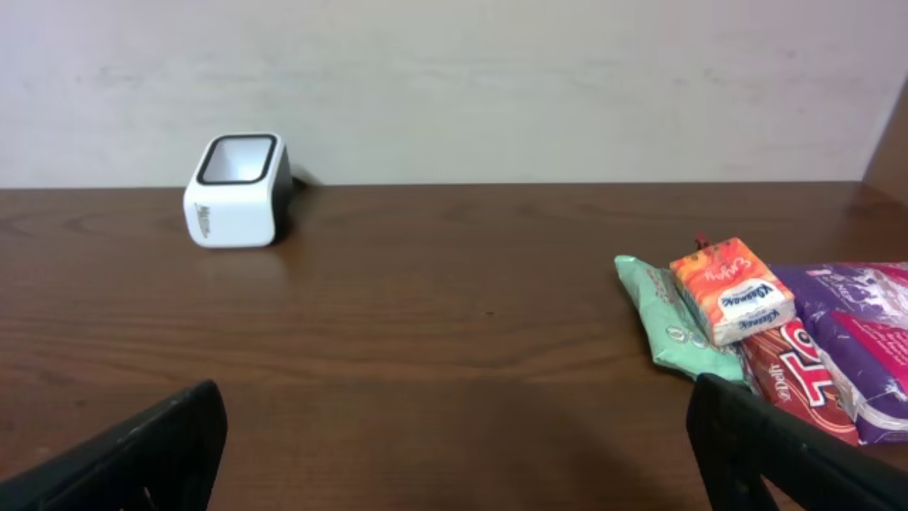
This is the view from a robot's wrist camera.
fingertip advance needed to reach the red wrapper at <789, 378> (mm): 152
the red wrapper at <789, 378> L-R distance from jaws (mm; count right as positive): 207
which closer to hand, the purple pouch at <849, 295> or the small orange carton at <739, 298>: small orange carton
sideways offset of the pale green packet at <683, 348> from fingertips (mm; use signs: + is right): 157
